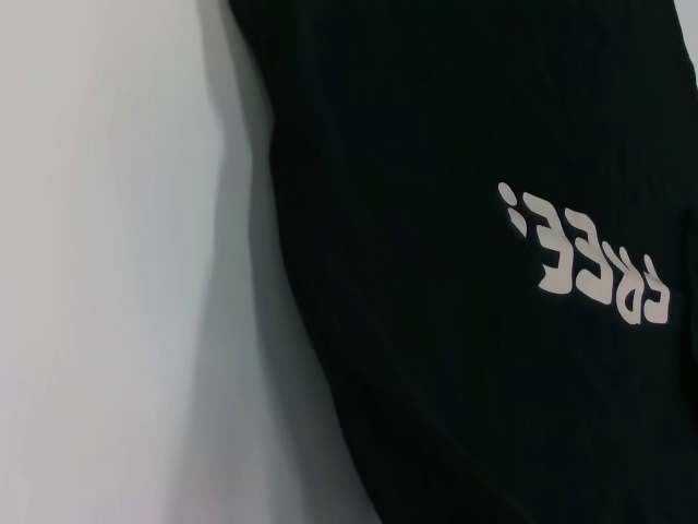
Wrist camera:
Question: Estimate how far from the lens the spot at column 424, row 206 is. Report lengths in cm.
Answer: 27.6 centimeters.

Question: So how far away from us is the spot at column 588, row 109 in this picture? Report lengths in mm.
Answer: 424 millimeters.

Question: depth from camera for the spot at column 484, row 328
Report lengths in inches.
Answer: 10.9 inches.

